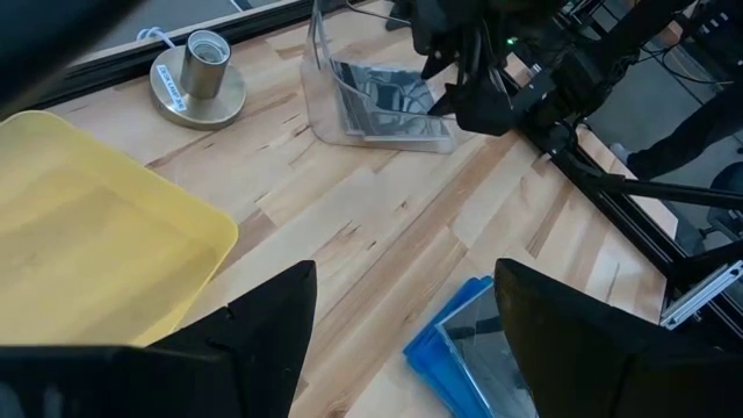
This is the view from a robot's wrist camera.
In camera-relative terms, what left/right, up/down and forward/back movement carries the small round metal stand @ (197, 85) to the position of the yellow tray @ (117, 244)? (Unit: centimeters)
Left 4.6 cm / down 15.7 cm / back 5.2 cm.

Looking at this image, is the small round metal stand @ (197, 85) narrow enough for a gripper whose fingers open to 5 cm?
No.

